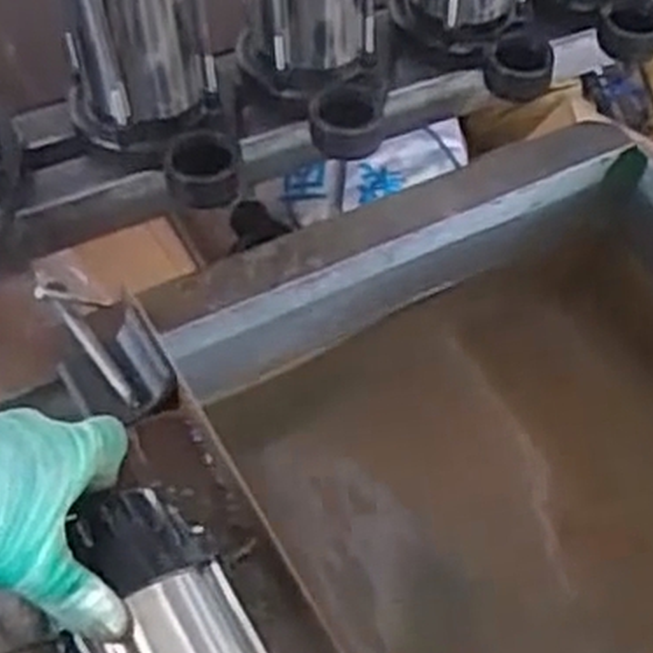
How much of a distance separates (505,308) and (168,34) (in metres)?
0.361

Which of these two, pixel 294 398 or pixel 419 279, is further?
pixel 294 398

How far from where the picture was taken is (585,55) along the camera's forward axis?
92.9 cm

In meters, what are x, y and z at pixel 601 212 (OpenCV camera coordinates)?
(0.233, -0.096, 0.871)

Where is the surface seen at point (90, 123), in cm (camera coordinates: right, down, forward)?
(-16.9, -14.7, 80.8)

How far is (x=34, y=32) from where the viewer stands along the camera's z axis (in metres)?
0.972

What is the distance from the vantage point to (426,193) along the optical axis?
0.806 m

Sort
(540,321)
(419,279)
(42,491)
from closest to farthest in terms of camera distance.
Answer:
1. (42,491)
2. (419,279)
3. (540,321)

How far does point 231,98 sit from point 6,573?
46.3 cm

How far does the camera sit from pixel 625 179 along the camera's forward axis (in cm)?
85.3

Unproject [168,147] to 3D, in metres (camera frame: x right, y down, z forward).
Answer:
(-0.111, -0.129, 0.793)

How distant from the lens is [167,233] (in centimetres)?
145.7

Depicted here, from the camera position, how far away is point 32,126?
84.2 cm

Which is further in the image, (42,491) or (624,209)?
(624,209)

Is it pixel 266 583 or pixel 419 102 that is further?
pixel 419 102

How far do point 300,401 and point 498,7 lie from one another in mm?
386

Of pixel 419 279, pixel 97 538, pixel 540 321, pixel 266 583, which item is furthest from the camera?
pixel 540 321

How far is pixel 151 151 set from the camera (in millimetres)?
800

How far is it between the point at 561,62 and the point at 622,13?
0.074 meters

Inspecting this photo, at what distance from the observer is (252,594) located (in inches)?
25.07

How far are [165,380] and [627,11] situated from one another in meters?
0.503

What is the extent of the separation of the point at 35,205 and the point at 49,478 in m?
0.341

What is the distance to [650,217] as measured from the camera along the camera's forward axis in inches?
33.95
